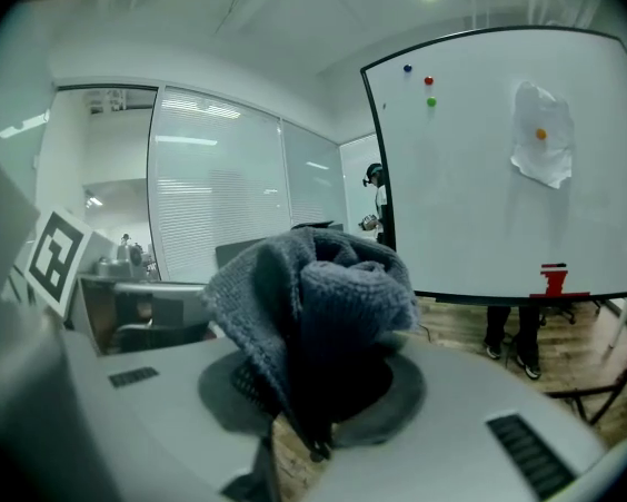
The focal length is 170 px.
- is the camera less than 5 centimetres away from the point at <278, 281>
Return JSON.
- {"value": false}
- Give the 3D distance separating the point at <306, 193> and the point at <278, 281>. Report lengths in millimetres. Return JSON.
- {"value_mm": 2151}
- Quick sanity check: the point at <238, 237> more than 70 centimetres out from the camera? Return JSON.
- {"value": true}
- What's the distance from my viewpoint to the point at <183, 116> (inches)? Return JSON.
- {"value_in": 37.6}
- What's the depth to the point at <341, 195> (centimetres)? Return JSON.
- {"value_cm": 270.6}
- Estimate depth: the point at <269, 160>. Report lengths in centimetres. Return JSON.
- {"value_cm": 164.3}
